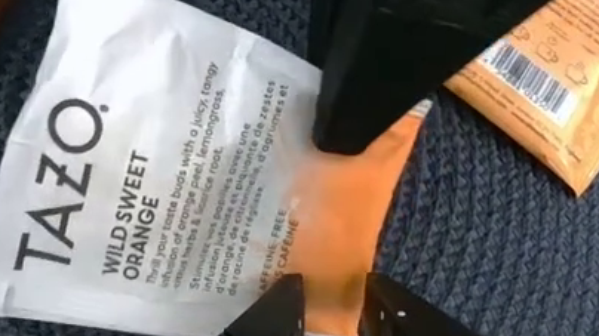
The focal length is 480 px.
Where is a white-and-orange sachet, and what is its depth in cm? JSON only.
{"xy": [154, 179], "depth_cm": 10.4}
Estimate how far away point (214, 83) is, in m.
0.11
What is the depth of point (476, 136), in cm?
14.2
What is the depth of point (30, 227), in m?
0.10
